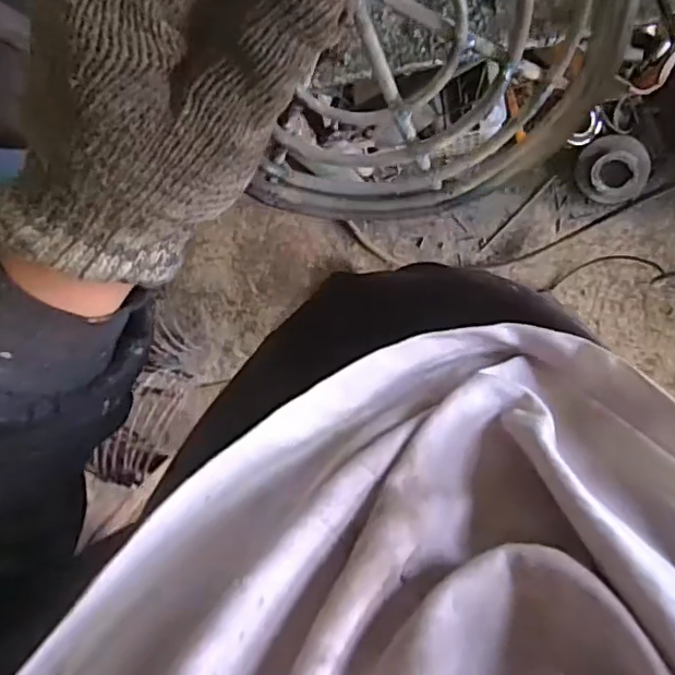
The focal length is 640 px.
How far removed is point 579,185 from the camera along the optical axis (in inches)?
47.59

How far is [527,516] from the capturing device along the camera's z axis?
0.224 m

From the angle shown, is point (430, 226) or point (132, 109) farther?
point (430, 226)

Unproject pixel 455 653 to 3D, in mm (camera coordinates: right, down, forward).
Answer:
(31, 78, 180)

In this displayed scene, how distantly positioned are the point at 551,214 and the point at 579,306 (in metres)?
0.194

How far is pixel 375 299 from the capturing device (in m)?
0.393

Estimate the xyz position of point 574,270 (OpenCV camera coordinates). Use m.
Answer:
(0.472, -0.140, 1.235)

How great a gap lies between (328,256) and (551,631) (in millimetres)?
1189

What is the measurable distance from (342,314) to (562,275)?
947 mm

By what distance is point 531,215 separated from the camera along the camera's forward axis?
1255 mm

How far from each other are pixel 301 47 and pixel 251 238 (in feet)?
4.002

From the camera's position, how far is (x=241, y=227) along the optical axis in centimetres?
137.0

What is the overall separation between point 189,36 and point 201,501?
0.448 feet

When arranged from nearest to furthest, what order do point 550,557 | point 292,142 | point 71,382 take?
1. point 550,557
2. point 292,142
3. point 71,382

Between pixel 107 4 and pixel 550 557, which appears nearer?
pixel 107 4

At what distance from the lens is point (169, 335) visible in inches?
53.21

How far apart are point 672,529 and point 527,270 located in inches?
41.85

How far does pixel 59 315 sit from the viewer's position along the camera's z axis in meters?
0.234

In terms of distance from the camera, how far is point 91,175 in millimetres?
199

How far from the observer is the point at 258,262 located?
139.3cm

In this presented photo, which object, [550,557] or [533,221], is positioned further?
[533,221]

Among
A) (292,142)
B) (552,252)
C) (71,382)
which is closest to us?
(292,142)

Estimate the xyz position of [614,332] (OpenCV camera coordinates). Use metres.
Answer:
(0.552, -0.020, 1.248)
